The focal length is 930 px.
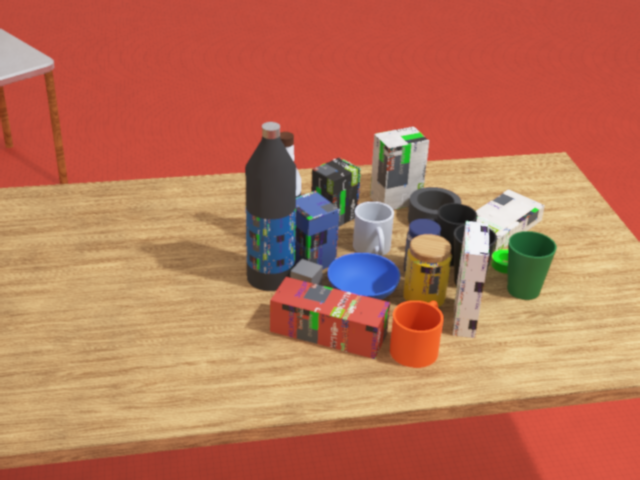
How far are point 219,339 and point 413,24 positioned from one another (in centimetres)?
331.2

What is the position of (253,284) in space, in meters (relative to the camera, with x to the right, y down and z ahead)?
(-0.121, 0.081, 1.691)

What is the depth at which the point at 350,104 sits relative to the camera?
3.818 m

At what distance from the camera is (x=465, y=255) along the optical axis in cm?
150.3

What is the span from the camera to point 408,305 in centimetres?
155.1

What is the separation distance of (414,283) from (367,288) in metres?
0.105

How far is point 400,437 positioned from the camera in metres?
2.287

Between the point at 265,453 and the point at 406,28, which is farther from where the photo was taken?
the point at 406,28

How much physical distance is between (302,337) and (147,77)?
8.677ft

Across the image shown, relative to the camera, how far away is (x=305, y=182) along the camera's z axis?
6.592 ft

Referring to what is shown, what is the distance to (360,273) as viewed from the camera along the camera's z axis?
5.662ft

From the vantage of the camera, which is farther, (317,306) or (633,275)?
(633,275)

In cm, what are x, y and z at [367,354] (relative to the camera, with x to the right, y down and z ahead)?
(7.9, 18.9, 154.1)

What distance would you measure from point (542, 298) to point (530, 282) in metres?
0.056

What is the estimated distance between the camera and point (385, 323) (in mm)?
1559

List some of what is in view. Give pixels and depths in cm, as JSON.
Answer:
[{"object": "mug", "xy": [373, 228], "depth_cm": 175.0}]

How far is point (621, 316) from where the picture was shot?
65.27 inches

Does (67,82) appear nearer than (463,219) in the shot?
No
